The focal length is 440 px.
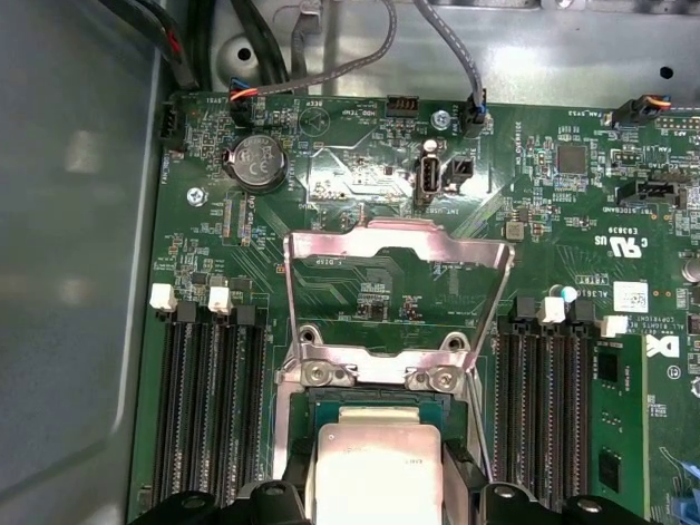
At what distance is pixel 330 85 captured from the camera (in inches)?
7.56

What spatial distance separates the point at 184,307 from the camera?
0.493ft

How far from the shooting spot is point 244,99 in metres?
0.164

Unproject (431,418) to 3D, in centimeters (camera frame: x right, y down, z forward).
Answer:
(2.9, 5.5, 15.5)

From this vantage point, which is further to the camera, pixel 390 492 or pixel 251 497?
pixel 390 492

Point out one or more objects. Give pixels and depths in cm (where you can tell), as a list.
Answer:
- cpu cover (397,248)
- green motherboard (359,164): 17.5 cm

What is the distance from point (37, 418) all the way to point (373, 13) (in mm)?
197

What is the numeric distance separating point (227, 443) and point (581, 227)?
157mm

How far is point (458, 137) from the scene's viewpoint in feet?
0.577

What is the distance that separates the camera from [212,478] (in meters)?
0.158

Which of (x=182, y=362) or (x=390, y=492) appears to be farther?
(x=182, y=362)

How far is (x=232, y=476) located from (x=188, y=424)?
0.082ft

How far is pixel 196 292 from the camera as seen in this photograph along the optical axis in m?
0.169

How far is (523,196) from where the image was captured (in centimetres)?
17.3

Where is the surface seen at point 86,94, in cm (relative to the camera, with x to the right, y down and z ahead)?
(-7.9, -5.1, 13.2)

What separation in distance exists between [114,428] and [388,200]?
0.130 m

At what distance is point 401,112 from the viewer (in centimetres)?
17.5
